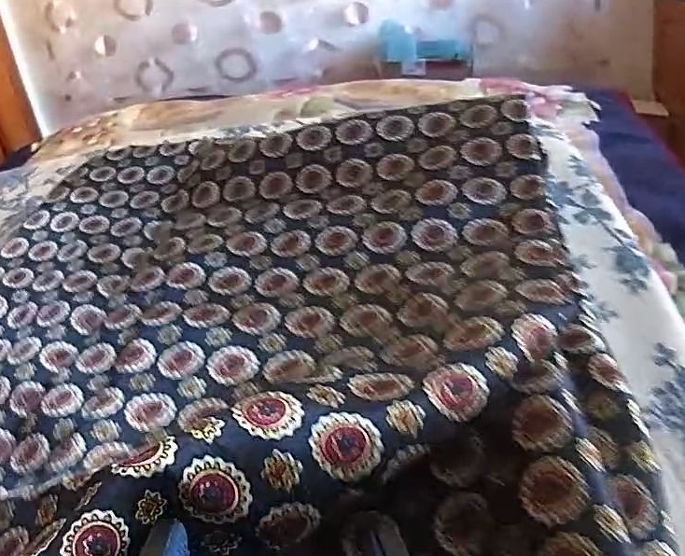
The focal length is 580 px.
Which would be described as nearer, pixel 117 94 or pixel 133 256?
pixel 133 256

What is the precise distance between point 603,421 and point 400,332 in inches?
2.88

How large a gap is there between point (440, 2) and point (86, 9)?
130.5 cm

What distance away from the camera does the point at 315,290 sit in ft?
0.726

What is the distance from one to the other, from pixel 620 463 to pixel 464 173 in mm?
150

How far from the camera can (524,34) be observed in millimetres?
1866

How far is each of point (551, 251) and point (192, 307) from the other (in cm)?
14.1

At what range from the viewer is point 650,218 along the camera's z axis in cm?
78.6

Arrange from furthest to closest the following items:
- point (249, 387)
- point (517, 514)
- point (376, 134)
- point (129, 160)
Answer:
point (129, 160) → point (376, 134) → point (249, 387) → point (517, 514)

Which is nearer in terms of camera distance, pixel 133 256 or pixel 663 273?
pixel 133 256

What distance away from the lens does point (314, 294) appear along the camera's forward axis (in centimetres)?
21.9

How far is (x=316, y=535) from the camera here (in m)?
0.130

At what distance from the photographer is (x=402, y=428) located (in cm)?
13.5

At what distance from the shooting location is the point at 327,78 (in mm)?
2050

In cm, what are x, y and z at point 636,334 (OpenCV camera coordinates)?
(11.5, 1.7, 20.2)

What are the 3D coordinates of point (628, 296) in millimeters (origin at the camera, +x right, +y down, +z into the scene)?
(121, 3, 222)

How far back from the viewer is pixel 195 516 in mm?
116

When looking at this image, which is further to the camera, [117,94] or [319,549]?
[117,94]

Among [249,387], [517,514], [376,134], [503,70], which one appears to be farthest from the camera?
[503,70]

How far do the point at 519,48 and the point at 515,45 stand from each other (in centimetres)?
1.9

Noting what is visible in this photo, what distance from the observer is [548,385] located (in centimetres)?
14.6

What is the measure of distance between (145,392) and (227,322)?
1.67 inches

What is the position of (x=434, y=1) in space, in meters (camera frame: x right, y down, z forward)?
(0.343, -0.993, 1.856)
